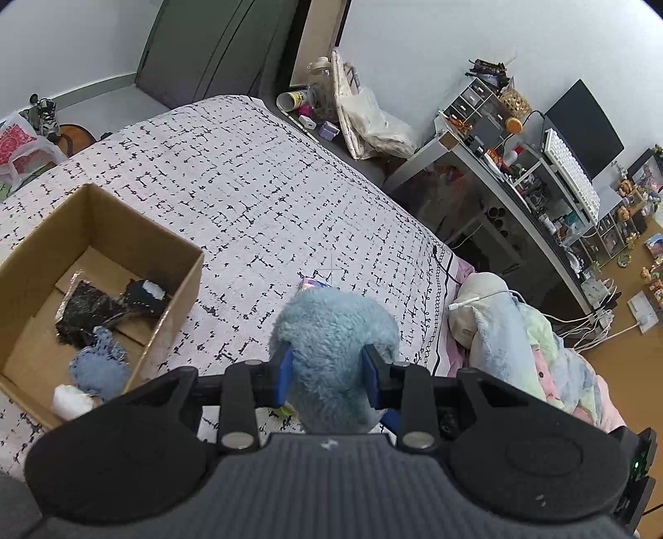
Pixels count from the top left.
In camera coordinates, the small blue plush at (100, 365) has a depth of 8.0in.
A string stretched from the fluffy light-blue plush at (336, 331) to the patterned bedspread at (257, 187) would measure 16.1in.
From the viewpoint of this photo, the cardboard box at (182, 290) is 9.0in away.
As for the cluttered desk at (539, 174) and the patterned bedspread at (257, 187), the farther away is the cluttered desk.
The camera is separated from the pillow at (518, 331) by 17.8in.
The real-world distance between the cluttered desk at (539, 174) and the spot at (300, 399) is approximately 41.2in.
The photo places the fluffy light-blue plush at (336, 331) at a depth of 5.3in.
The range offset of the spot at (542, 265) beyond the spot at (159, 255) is 31.5in.
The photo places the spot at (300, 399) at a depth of 5.1in.
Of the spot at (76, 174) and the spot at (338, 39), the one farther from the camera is the spot at (338, 39).
